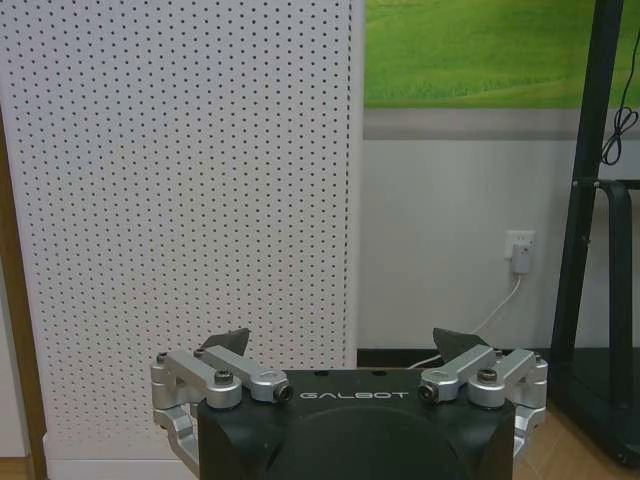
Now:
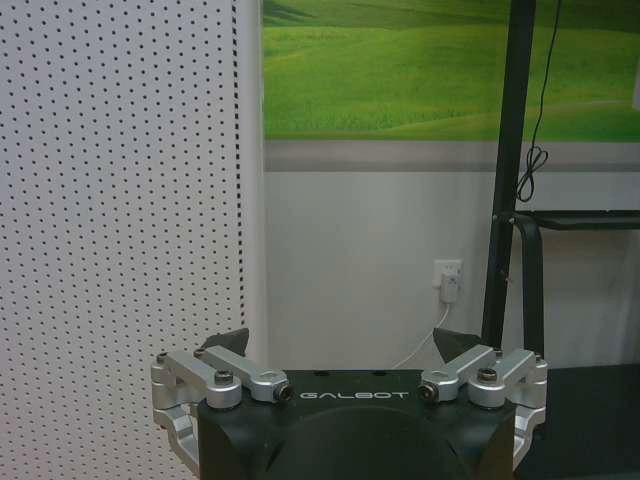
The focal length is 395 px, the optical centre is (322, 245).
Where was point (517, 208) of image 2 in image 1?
[600, 175]
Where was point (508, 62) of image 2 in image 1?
[596, 21]
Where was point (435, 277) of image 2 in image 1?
[506, 248]
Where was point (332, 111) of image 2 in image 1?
[407, 79]
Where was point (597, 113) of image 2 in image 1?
out of view
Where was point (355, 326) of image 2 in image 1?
[424, 296]
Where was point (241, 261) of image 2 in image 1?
[347, 201]
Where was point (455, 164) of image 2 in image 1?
[531, 132]
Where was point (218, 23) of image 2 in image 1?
out of view
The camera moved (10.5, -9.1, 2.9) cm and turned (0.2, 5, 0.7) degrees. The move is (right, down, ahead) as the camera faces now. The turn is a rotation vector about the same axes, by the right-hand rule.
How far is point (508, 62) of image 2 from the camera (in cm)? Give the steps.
Same point in image 1: (596, 21)
Lens distortion: small
With the camera's turn undone = (596, 21) rotated by (-0.2, -5, -0.7) degrees = (545, 32)
Parallax in x = 545 - 508 = 37 px
Pixels from centre = 545 - 322 = 223 px
Depth = (focal length * move right - pixels from centre * move ahead) / parallax = (395 * 10.5 - 223 * 2.9) / 37 = (4147.5 - 646.7) / 37 = 3500.8 / 37 = 94.6 cm
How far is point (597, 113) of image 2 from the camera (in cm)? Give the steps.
Same point in image 1: out of view, so can't triangulate
Depth by eye ≈ 111.3 cm
